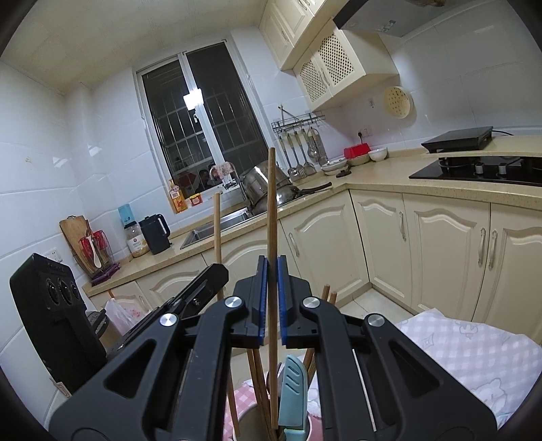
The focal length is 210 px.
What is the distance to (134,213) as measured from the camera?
133.5cm

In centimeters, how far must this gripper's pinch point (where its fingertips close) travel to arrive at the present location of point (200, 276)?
5.7

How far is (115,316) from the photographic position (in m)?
0.751

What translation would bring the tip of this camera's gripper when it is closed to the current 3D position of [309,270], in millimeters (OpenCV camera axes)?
(202, 310, 995)

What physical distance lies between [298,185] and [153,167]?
1094 millimetres

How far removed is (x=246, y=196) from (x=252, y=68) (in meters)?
1.084

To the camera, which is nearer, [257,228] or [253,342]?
[253,342]

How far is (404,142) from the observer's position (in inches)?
46.38

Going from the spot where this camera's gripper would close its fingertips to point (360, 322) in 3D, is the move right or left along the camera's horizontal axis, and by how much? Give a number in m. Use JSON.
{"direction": "right", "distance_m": 0.033}

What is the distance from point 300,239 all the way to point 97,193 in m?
1.433

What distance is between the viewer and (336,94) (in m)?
1.206

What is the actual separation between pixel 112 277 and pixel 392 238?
156.5cm

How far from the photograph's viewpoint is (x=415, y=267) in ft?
2.549

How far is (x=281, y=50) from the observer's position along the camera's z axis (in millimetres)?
1289

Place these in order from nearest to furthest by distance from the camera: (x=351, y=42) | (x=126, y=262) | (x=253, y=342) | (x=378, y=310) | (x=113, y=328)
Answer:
(x=253, y=342) → (x=113, y=328) → (x=351, y=42) → (x=378, y=310) → (x=126, y=262)

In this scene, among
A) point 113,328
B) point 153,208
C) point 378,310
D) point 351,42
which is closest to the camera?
point 113,328

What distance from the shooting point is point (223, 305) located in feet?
0.243

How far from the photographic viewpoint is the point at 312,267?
112.6cm

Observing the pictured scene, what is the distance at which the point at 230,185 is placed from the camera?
4.707ft

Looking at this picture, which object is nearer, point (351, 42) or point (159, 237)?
point (351, 42)

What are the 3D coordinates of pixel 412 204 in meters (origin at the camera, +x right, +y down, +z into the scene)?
(0.548, -0.018, 0.690)

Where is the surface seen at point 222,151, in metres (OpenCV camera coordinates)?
(-0.400, -0.452, 1.582)

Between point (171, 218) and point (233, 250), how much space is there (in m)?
0.726

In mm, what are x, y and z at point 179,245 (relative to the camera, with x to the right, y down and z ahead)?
(-533, 211, 1101)

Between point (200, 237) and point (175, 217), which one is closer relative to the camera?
point (200, 237)

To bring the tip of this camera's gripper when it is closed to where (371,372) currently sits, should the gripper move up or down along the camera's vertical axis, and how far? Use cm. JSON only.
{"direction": "down", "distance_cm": 1.7}

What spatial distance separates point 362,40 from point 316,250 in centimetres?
126.7
